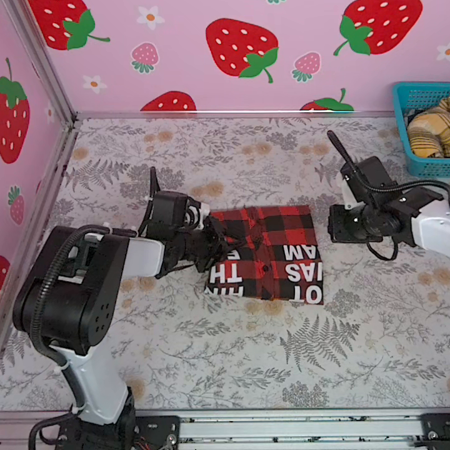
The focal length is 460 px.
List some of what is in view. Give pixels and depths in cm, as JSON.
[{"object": "teal plastic basket", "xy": [447, 126], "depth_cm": 106.1}]
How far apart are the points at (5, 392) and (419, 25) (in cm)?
112.6
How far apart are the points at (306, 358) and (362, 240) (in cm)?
25.0
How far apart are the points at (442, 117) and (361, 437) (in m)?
0.69
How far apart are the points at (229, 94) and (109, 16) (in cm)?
35.3
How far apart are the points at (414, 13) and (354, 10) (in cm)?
13.7
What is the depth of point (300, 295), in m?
0.89
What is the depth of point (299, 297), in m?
0.89
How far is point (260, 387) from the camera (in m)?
0.81
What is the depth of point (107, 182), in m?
1.10
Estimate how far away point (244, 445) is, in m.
0.76
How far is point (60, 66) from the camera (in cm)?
113.5
